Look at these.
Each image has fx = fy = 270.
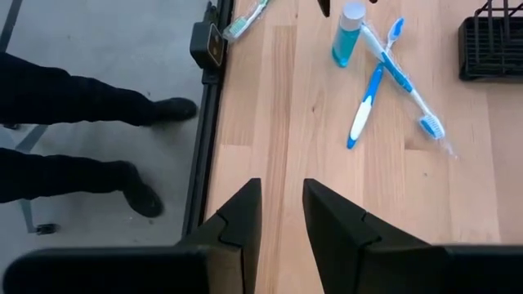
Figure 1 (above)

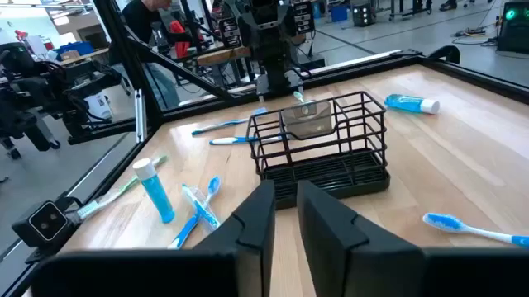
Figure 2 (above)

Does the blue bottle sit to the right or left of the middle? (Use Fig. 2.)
left
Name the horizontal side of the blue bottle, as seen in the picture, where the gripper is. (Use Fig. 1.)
left
